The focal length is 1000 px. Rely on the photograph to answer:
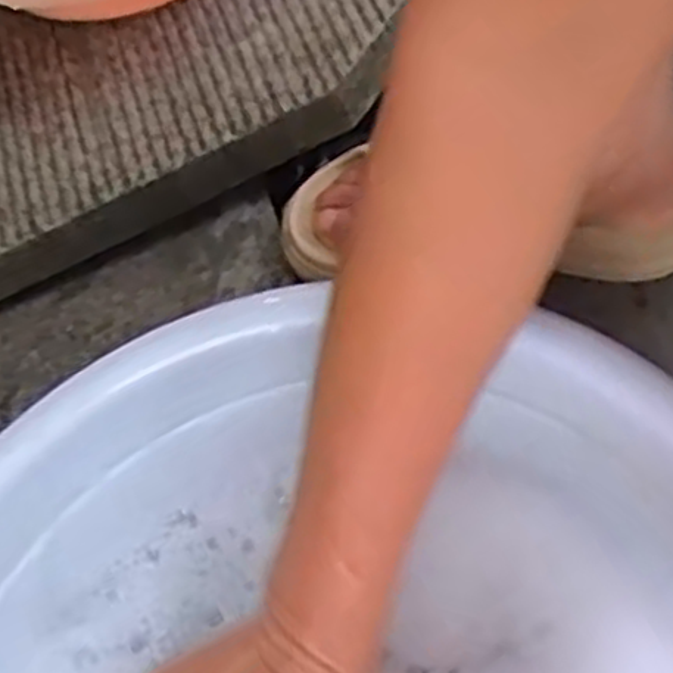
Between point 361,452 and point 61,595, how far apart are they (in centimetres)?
19.8

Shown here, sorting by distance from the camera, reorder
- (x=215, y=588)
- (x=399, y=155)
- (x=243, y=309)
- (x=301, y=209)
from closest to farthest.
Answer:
(x=399, y=155) → (x=243, y=309) → (x=215, y=588) → (x=301, y=209)

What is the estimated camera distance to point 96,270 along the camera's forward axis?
0.641 metres

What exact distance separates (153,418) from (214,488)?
2.30 inches

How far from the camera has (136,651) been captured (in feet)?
1.566

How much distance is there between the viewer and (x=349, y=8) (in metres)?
0.597

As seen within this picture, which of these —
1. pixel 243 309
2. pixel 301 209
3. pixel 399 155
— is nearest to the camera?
pixel 399 155

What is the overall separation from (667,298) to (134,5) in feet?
1.247

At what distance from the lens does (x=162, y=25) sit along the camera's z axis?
0.633m

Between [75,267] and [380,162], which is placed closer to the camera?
[380,162]

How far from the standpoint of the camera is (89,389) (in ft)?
1.423

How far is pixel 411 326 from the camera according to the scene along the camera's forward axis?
1.056 ft

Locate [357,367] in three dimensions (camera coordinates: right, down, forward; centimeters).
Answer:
(0.7, 0.9, 32.9)

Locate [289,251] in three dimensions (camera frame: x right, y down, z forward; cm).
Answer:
(-2.7, -5.2, 59.0)

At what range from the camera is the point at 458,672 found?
1.526 feet

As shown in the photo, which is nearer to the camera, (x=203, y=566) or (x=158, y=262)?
(x=203, y=566)

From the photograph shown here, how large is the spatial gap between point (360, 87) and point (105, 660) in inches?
12.90

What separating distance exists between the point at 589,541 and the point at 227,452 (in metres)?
0.167

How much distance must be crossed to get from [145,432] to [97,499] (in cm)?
3.6

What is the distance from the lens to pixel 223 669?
1.240ft

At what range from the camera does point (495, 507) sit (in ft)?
1.476

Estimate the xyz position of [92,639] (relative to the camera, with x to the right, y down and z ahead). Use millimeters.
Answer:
(-104, 128, 476)
